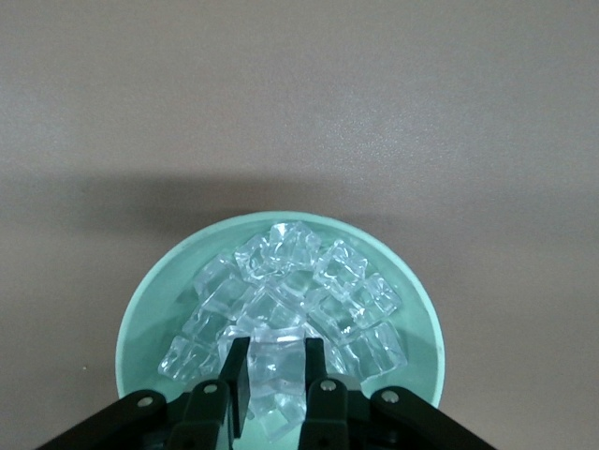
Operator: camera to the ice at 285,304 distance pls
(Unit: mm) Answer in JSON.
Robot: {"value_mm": 168}
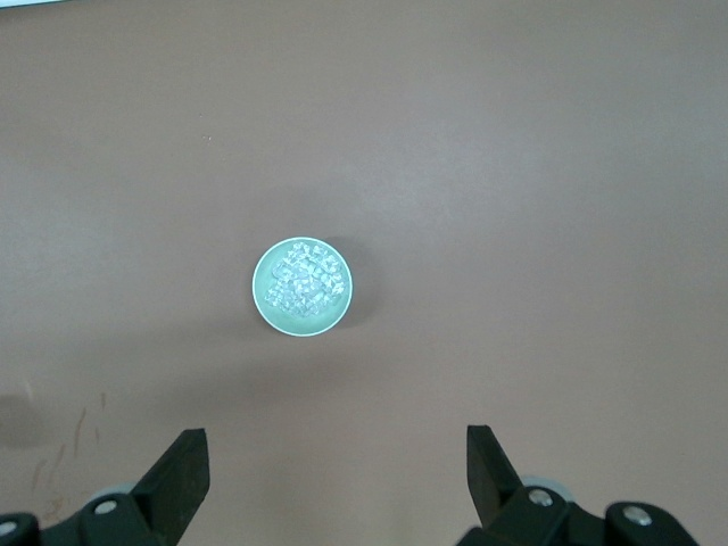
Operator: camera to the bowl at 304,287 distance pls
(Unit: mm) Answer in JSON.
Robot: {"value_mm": 616}
